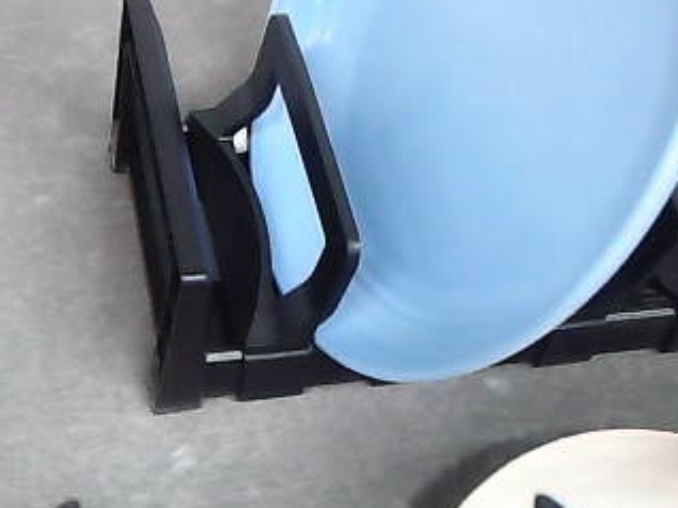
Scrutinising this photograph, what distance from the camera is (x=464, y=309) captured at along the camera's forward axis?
30.6 cm

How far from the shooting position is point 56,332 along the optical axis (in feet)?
1.110

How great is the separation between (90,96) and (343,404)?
0.563 ft

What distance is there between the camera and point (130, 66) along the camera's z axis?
34.1 cm

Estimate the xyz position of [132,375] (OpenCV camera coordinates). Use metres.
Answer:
(-0.073, 0.043, 0.336)

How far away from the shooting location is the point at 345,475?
1.094 feet

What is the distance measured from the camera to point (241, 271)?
0.343 m

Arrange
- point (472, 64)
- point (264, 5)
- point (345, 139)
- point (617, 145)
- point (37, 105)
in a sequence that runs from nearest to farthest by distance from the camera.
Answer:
point (617, 145)
point (472, 64)
point (345, 139)
point (37, 105)
point (264, 5)

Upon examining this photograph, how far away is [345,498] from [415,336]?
0.063 meters

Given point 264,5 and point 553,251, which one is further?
point 264,5

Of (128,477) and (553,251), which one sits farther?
(128,477)

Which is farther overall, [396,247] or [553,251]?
[396,247]

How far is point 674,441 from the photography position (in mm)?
340

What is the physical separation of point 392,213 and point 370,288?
28 mm

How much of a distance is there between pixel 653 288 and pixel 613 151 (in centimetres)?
13.4

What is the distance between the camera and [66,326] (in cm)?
34.1

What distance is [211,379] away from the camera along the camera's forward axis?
0.329 metres

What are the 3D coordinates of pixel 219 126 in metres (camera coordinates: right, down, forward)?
(-0.046, -0.049, 0.375)

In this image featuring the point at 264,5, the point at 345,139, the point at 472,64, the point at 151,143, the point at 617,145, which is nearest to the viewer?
the point at 617,145

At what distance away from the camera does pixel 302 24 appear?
0.379m

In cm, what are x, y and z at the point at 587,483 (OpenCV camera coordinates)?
(8.6, 8.0, 33.6)

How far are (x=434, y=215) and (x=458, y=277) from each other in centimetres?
2.6

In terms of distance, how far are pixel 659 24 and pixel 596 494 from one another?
0.162 meters
